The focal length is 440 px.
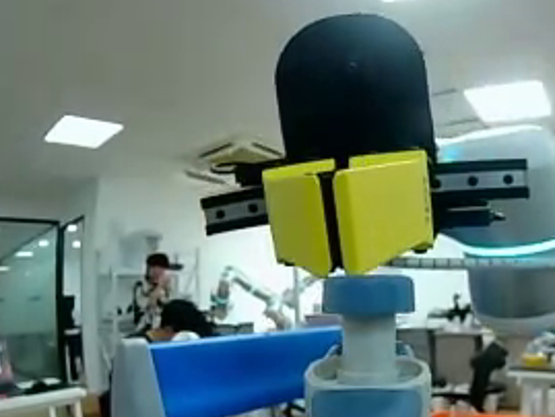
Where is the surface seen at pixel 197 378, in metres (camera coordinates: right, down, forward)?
(-0.067, 0.129, 0.323)

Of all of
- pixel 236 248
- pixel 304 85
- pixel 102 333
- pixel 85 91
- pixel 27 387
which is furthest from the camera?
pixel 236 248

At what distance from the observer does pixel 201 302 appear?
542.1cm

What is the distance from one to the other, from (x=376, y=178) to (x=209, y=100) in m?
3.44

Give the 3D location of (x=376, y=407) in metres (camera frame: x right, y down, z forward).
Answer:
(0.017, 0.035, 0.071)

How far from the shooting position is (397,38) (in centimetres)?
18.5

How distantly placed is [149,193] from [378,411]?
541.9cm

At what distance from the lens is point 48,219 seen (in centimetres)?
549.7

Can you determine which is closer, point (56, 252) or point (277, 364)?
point (277, 364)

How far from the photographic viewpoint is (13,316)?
4.93 meters

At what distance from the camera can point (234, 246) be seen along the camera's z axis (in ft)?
19.91

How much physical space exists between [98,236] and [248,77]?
2.70 meters

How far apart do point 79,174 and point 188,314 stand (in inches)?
140.81

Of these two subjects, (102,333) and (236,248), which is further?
(236,248)

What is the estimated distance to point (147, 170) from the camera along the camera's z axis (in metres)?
4.91

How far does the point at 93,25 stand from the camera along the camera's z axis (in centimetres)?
227.7

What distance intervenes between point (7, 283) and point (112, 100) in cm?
330.1

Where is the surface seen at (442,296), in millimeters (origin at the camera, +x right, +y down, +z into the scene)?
(2127, 1093, 5297)

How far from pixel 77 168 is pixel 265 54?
284.1cm

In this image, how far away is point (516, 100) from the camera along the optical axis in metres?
2.93

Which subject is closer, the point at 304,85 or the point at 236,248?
the point at 304,85

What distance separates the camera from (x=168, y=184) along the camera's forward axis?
545.8 cm

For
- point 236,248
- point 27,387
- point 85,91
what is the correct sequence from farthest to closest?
1. point 236,248
2. point 85,91
3. point 27,387
